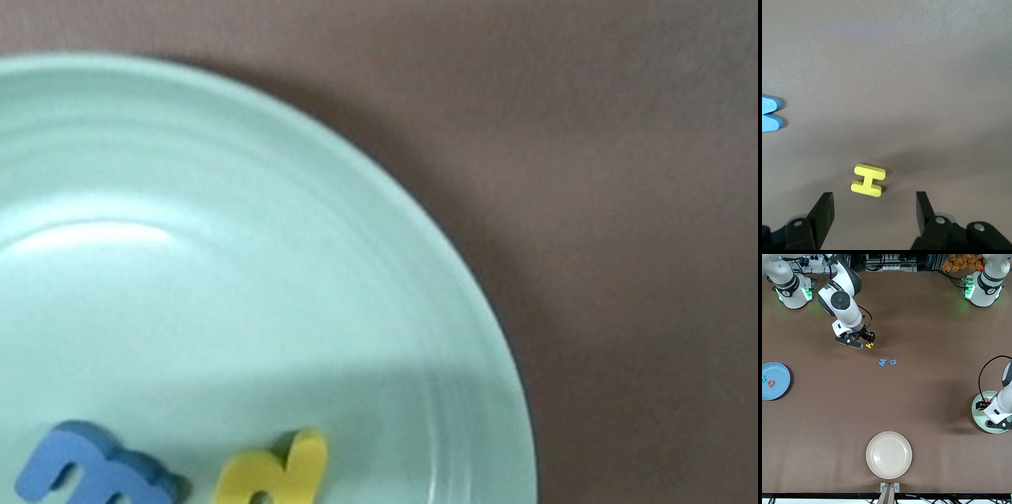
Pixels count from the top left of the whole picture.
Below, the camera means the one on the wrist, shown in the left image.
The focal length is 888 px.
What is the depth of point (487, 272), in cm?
21.1
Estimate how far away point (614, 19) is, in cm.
19.7
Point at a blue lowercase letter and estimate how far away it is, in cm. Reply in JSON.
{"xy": [97, 489], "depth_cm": 22.1}
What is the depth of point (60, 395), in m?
0.224
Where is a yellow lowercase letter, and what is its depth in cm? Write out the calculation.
Pixel: (272, 489)
Edges: (221, 473), (314, 500)
Size in the image = √((314 - 221)² + (500 - 473)²) = 97 px
Real size ≈ 2.3 cm
Distance = focal length · real size / size in the image = 888 · 2.3 / 97 = 21.1 cm
